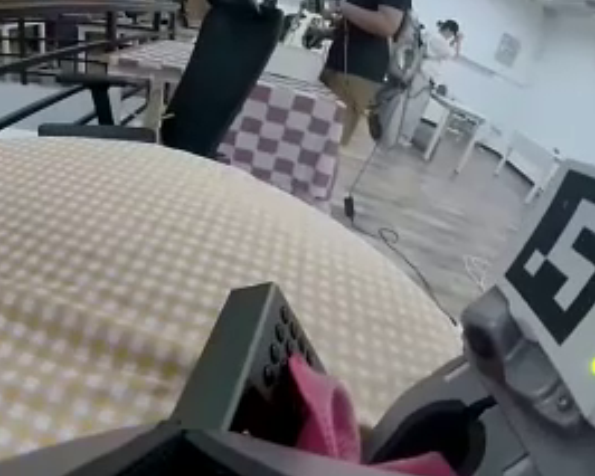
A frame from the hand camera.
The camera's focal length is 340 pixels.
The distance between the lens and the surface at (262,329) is 15.5 centimetres.
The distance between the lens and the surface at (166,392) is 22.3 centimetres.
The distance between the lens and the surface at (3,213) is 29.2 centimetres.
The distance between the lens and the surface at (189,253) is 35.2 centimetres.
